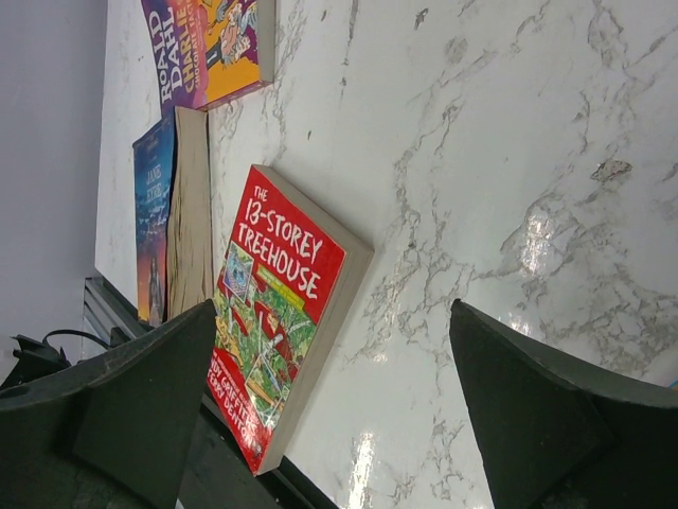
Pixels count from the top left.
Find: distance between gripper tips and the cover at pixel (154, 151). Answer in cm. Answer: 35.9 cm in a straight line.
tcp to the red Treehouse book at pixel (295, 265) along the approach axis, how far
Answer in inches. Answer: Close to 3.5 in.
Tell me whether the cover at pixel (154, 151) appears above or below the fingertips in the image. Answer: The cover at pixel (154, 151) appears above the fingertips in the image.
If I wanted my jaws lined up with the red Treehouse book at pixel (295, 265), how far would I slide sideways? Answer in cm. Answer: Probably 2.5 cm left.
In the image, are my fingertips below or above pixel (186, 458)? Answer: The fingertips appear above pixel (186, 458) in the image.
